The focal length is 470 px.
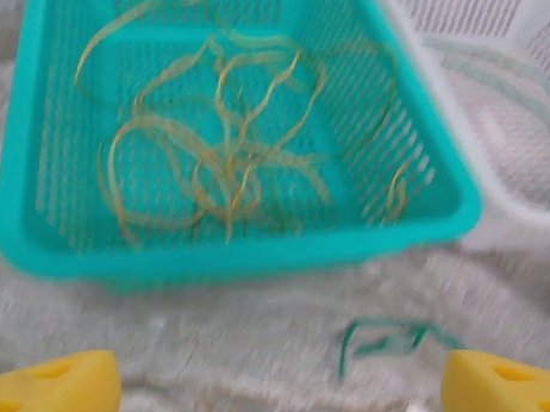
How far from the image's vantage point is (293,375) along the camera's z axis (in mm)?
302

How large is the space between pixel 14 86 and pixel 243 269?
0.172 metres

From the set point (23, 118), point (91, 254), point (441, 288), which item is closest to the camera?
point (91, 254)

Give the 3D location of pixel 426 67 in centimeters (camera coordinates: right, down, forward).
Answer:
(11.1, -10.1, 33.9)

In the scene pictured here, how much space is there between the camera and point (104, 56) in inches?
17.06

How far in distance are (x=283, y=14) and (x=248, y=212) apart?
0.240 metres

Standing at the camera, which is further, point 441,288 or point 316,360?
point 441,288

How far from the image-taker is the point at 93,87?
39.1cm

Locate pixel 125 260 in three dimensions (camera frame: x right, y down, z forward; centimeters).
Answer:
(-6.9, 2.5, 21.5)

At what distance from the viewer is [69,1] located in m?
0.364

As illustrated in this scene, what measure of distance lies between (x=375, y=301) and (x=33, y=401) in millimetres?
296

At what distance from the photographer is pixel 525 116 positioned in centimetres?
48.5

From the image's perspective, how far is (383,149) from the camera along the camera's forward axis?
1.139 feet

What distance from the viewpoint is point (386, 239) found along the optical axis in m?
0.245

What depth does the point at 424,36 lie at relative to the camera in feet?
1.738

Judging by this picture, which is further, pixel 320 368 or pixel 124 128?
pixel 124 128

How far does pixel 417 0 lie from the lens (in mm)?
506

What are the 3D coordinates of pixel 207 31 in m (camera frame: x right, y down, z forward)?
(-0.069, -0.178, 0.475)

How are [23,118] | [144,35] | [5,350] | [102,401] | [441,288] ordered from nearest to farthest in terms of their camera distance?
[102,401], [23,118], [5,350], [441,288], [144,35]

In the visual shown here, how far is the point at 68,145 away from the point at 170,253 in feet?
0.453

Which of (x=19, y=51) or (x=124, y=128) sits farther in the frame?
(x=124, y=128)

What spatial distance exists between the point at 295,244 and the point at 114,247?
14.9 cm
